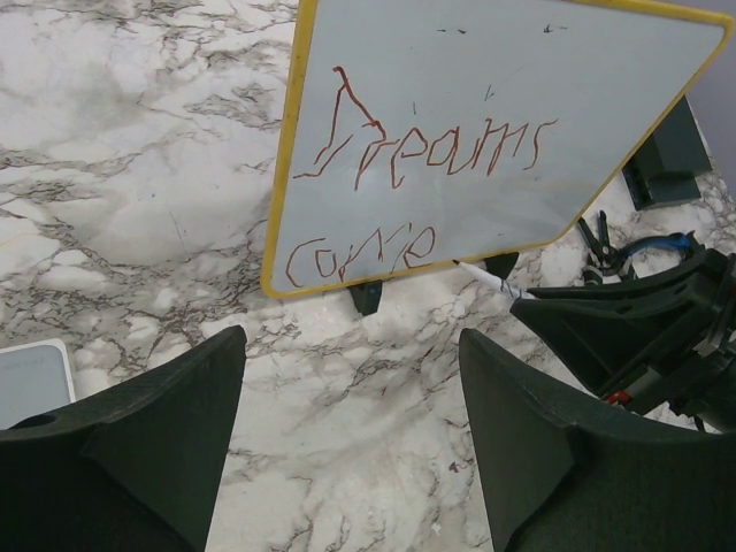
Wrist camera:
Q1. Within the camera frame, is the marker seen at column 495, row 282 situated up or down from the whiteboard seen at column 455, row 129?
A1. down

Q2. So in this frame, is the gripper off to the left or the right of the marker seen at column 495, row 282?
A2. left

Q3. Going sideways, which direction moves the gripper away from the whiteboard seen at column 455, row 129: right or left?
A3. left

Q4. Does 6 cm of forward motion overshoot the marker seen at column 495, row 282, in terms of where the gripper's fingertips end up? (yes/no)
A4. no

